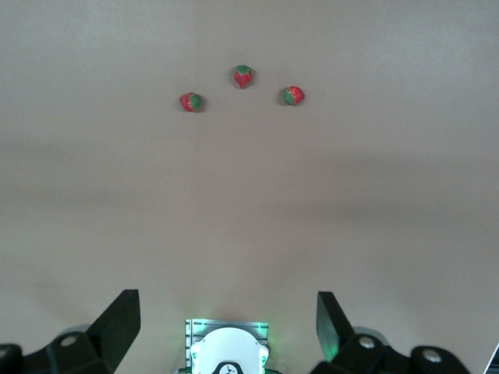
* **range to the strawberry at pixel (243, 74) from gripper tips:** 41.1 centimeters.
